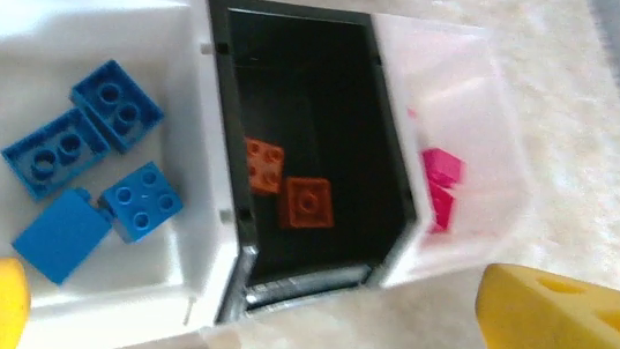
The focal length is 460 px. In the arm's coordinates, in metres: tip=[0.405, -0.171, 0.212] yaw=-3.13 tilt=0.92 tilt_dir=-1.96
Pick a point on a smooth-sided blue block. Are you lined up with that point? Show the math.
Smooth-sided blue block: pixel (119, 106)
Where the gripper would land, going straight down: (93, 288)
Error right in the image ≈ -0.001 m
Error up in the image ≈ 0.103 m
Image right, in the arm's axes = (cos(yaw), sin(yaw)) = (cos(-3.13), sin(-3.13)) = (-1.000, -0.012)
Image up, in the arm's axes = (-sin(yaw), cos(yaw)) = (0.012, -1.000)
Move = error right × image right + error up × image up = -0.001 × (-1.000, -0.012) + 0.103 × (0.012, -1.000) = (0.002, -0.103) m
Goal = tip + move = (0.405, -0.171) + (0.002, -0.103) = (0.407, -0.274) m
Distance to move = √(0.002² + (-0.103)²) = 0.103 m
Lined up (within 0.02 m)? 0.103 ≥ 0.02, so no
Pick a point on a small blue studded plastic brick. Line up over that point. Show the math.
Small blue studded plastic brick: pixel (142, 201)
Where the gripper would land, going straight down: (93, 288)
Error right in the image ≈ 0.014 m
Error up in the image ≈ 0.044 m
Image right, in the arm's axes = (cos(yaw), sin(yaw)) = (cos(-3.13), sin(-3.13)) = (-1.000, -0.012)
Image up, in the arm's axes = (-sin(yaw), cos(yaw)) = (0.012, -1.000)
Move = error right × image right + error up × image up = 0.014 × (-1.000, -0.012) + 0.044 × (0.012, -1.000) = (-0.013, -0.044) m
Goal = tip + move = (0.405, -0.171) + (-0.013, -0.044) = (0.392, -0.215) m
Distance to move = √((-0.013)² + (-0.044)²) = 0.046 m
Lined up already (within 0.02 m)? 0.046 ≥ 0.02, so no
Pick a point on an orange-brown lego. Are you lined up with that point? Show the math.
Orange-brown lego: pixel (306, 207)
Where the gripper would land, going straight down: (93, 288)
Error right in the image ≈ 0.130 m
Error up in the image ≈ 0.054 m
Image right, in the arm's axes = (cos(yaw), sin(yaw)) = (cos(-3.13), sin(-3.13)) = (-1.000, -0.012)
Image up, in the arm's axes = (-sin(yaw), cos(yaw)) = (0.012, -1.000)
Move = error right × image right + error up × image up = 0.130 × (-1.000, -0.012) + 0.054 × (0.012, -1.000) = (-0.129, -0.056) m
Goal = tip + move = (0.405, -0.171) + (-0.129, -0.056) = (0.276, -0.227) m
Distance to move = √((-0.129)² + (-0.056)²) = 0.141 m
Lined up (within 0.02 m)? 0.141 ≥ 0.02, so no
